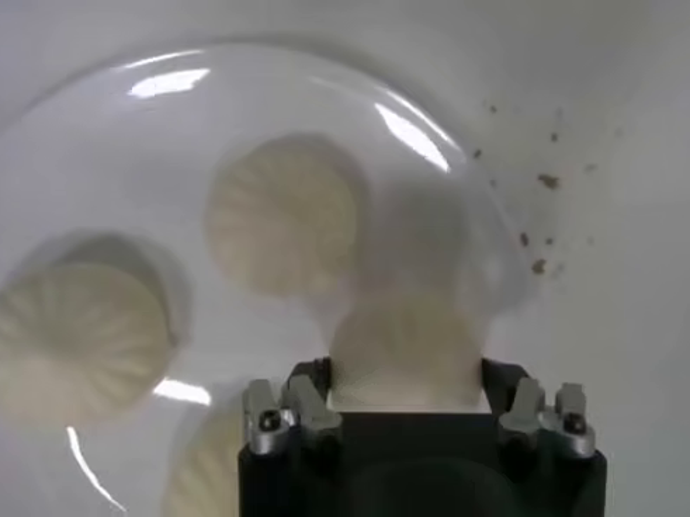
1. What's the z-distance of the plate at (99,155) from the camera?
25cm
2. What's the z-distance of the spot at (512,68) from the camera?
29cm
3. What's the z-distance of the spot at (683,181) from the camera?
30cm
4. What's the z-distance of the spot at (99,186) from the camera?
25cm
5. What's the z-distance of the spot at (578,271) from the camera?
29cm
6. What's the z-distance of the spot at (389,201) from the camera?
27cm
